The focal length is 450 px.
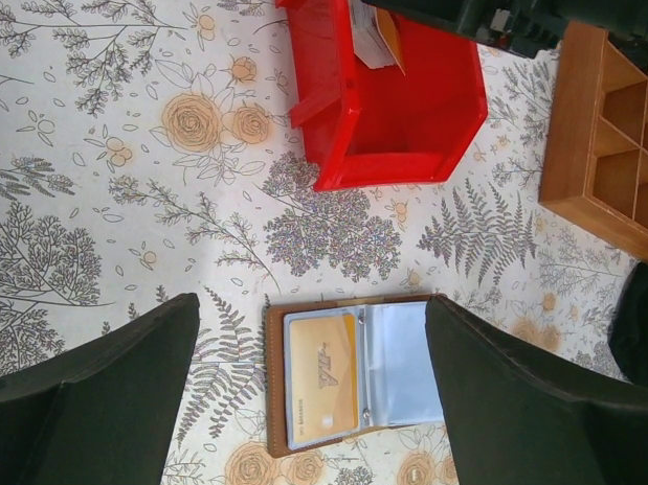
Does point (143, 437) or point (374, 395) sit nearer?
point (143, 437)

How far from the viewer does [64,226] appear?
25.7 cm

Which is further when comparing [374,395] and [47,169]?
[374,395]

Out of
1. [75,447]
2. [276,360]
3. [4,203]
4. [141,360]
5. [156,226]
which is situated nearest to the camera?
[75,447]

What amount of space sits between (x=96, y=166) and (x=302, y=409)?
0.206m

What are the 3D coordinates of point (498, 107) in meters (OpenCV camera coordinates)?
(0.173, -0.134, 0.447)

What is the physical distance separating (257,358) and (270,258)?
0.069 m

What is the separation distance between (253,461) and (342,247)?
0.540 ft

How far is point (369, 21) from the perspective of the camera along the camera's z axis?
1.108 feet

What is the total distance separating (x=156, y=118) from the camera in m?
0.285

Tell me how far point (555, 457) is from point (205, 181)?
0.876 feet

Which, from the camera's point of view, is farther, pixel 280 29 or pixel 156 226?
pixel 280 29

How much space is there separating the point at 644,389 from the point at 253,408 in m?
0.268

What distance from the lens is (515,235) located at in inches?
17.62

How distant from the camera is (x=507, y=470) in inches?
3.39

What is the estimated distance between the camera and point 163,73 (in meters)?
0.290

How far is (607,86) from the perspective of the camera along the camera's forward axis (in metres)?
0.516

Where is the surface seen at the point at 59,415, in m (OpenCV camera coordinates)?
(-0.041, 0.027, 0.069)

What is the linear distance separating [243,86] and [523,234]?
0.311 m

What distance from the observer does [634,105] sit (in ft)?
1.643

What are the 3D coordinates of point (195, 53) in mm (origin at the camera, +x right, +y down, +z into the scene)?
(-86, -127, 301)

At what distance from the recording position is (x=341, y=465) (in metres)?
0.336

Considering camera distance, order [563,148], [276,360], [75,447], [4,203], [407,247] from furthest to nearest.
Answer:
[563,148] > [407,247] > [276,360] > [4,203] > [75,447]
